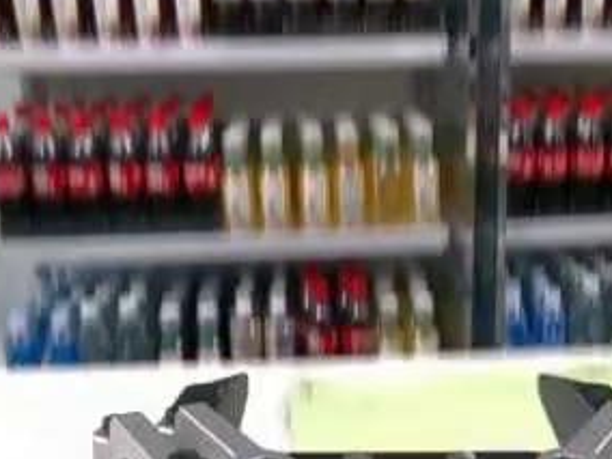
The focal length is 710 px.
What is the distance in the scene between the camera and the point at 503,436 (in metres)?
0.446

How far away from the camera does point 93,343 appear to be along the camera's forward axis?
120.2cm

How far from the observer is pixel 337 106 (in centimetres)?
137.1

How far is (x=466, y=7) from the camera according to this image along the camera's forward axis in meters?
1.188

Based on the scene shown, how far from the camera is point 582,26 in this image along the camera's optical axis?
1.213 meters

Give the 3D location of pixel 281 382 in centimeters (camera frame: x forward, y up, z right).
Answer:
(52.4, -11.1, -1.7)

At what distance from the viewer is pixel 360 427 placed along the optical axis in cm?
46.5

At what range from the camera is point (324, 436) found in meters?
0.461

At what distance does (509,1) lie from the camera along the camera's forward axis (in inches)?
45.69

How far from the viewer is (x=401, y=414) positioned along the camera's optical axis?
476mm
